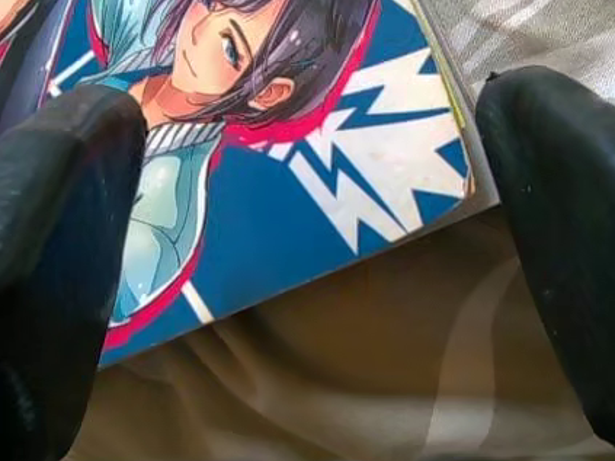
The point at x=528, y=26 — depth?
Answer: 4.4 in
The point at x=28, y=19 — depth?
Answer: 6.5 in
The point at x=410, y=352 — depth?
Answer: 4.5 in
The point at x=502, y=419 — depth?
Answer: 4.4 in
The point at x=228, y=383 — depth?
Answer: 5.1 in
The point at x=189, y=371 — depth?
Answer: 5.2 in
